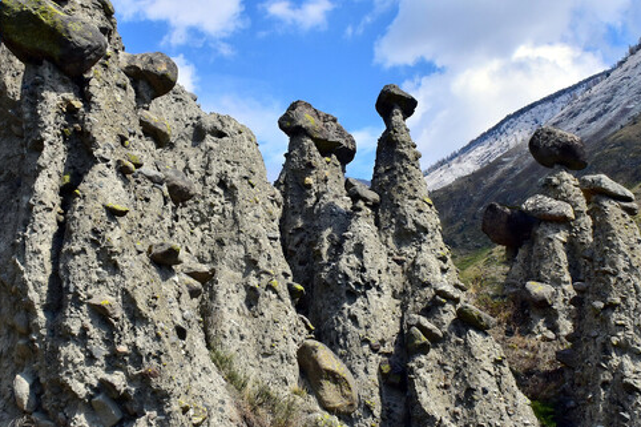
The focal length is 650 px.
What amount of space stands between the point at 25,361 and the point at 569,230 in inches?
468

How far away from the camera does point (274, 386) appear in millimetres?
9498

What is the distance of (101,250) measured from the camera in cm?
771

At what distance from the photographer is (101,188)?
815 centimetres

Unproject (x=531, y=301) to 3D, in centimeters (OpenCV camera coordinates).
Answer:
(454, 187, 1422)

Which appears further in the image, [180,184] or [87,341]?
[180,184]

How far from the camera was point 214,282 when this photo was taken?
1006 cm

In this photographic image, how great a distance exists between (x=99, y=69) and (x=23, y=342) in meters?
3.86

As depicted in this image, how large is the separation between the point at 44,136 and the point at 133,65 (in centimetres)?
283

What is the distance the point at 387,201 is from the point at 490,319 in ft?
10.6

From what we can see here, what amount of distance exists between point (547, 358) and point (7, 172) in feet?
33.5

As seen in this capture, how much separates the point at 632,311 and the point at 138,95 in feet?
30.6

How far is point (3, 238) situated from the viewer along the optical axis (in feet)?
28.8

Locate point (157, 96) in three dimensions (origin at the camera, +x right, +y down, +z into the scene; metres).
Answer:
(-2.87, -2.07, 11.31)

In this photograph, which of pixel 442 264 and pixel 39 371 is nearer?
pixel 39 371

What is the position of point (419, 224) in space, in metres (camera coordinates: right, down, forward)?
(1.90, 0.19, 12.58)

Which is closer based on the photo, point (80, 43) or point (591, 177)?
point (80, 43)

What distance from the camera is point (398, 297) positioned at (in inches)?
457

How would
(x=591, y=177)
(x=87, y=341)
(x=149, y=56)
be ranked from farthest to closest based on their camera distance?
(x=591, y=177)
(x=149, y=56)
(x=87, y=341)

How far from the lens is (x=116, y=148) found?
868 centimetres

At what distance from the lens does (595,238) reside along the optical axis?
1268cm

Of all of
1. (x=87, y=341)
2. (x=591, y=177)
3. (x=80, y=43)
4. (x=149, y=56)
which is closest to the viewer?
(x=87, y=341)

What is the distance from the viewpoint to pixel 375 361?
34.3ft
